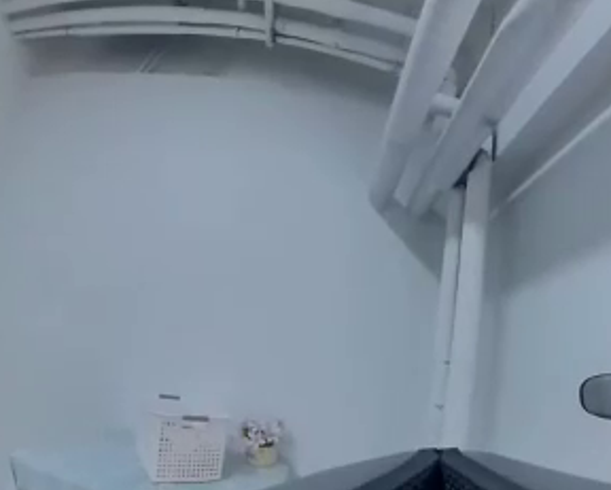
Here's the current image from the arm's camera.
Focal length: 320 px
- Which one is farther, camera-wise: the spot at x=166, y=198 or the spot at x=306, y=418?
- the spot at x=166, y=198
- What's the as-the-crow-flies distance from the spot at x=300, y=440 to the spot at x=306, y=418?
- 0.10 m
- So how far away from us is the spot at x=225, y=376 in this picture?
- 1.37 m
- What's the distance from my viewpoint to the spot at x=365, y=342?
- 1.38 m
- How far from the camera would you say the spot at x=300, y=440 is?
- 1.25 m
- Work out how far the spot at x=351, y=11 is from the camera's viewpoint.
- 1.44 m
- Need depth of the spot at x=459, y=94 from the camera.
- 1.44 m
